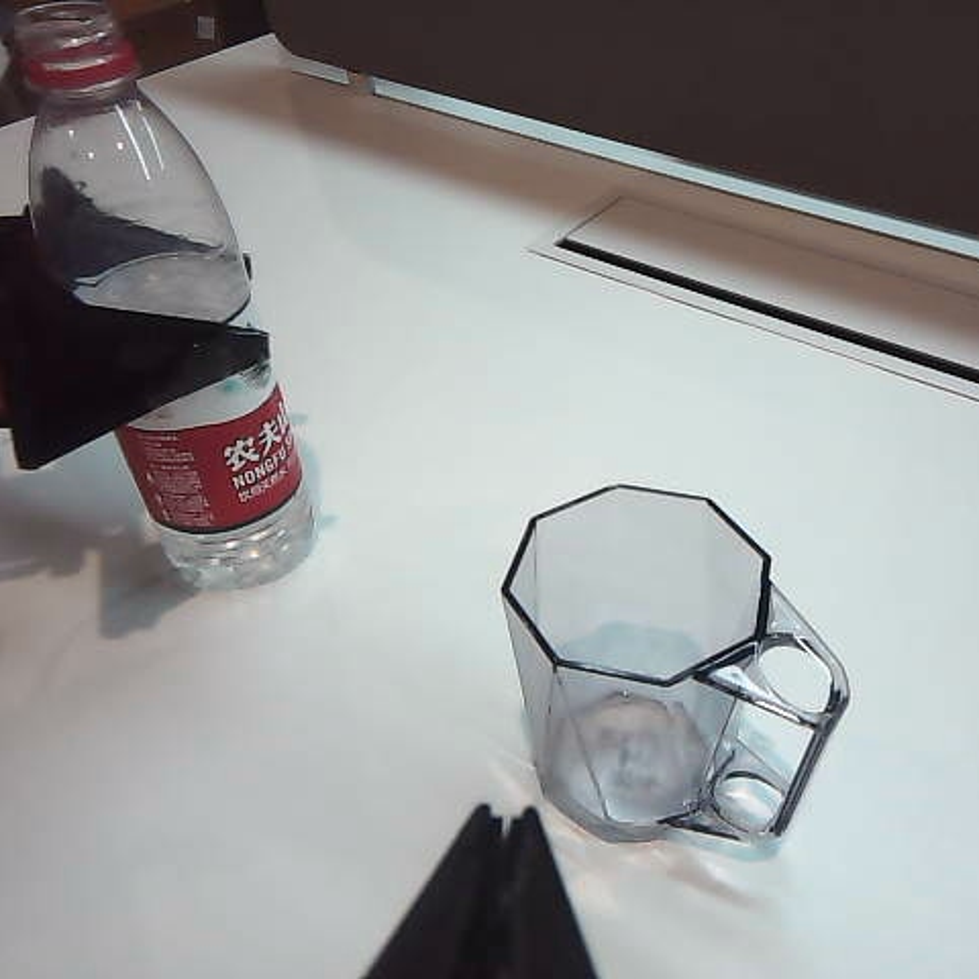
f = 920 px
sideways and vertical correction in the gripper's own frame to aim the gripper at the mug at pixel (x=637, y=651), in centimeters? Shift 1.9 centimeters to the right and 14.5 centimeters down.
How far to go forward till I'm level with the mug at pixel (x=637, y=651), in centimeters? About 19.3 centimeters, forward only.
